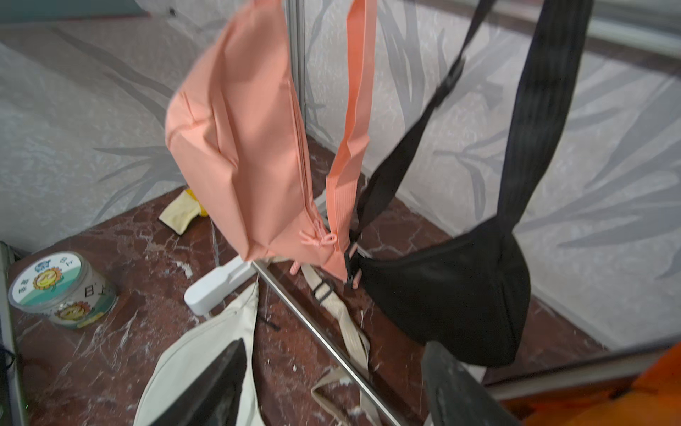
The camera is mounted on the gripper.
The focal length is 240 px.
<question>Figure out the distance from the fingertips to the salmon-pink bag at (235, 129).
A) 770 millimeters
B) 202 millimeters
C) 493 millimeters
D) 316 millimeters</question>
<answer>B</answer>
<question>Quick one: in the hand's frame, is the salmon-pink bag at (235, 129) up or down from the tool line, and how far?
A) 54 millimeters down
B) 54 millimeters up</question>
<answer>B</answer>
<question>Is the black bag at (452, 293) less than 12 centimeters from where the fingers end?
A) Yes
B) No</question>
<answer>B</answer>
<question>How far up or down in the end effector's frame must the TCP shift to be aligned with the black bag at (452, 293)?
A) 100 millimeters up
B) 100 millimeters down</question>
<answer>B</answer>
